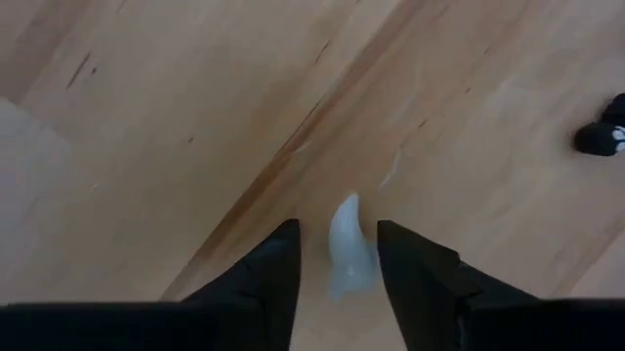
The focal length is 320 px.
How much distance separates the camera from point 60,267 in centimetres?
9.3

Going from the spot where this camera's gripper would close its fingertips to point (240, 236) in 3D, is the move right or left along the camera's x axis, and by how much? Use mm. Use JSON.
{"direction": "left", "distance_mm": 34}

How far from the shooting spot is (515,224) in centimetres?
11.7

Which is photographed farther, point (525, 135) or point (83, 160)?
point (525, 135)

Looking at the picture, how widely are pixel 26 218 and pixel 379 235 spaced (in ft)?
0.342

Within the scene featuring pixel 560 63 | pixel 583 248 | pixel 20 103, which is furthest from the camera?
pixel 583 248

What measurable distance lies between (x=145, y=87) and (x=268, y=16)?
0.126 feet

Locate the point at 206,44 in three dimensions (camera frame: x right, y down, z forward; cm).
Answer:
(-2.9, -3.6, 8.5)

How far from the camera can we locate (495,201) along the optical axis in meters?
0.113

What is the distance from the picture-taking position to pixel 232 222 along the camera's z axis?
9.9cm

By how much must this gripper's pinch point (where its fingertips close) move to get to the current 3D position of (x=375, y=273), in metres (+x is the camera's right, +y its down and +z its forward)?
(0.011, 0.015, 0.002)

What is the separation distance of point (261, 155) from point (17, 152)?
0.065 m

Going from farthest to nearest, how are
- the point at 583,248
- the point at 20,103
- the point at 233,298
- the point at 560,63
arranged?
the point at 583,248
the point at 560,63
the point at 20,103
the point at 233,298

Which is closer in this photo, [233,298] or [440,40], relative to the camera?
[233,298]

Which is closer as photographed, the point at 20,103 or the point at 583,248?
the point at 20,103

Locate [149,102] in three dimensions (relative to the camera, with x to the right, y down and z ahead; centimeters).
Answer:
(-4.5, -2.1, 8.6)

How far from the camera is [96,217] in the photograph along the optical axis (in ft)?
0.300

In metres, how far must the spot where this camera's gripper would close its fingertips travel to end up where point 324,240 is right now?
0.008

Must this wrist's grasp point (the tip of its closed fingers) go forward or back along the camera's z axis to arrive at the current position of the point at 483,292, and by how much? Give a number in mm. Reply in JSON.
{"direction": "back", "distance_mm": 51}

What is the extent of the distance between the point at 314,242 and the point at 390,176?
3.3 cm

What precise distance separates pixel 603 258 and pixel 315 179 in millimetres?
126

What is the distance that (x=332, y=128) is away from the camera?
0.096m

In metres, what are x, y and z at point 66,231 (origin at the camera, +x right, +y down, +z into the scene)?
(-0.072, 0.016, 0.091)

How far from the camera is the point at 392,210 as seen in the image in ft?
0.350

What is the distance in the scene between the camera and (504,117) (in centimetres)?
10.5

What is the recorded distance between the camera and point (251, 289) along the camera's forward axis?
0.198ft

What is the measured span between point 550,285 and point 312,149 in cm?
11.4
